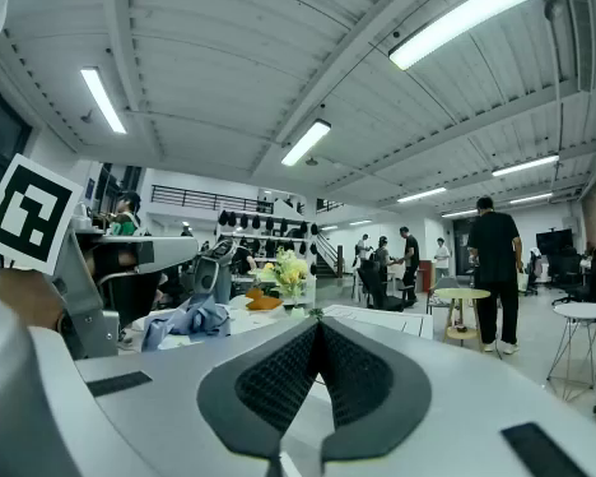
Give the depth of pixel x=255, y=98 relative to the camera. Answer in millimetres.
About 1976 mm
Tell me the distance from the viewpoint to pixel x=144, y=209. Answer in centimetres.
About 622.3 cm
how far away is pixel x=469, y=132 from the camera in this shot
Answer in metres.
About 1.704 m
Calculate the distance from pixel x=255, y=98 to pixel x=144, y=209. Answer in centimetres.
About 673.3 cm
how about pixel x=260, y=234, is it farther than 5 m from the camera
No
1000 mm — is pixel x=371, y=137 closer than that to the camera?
No
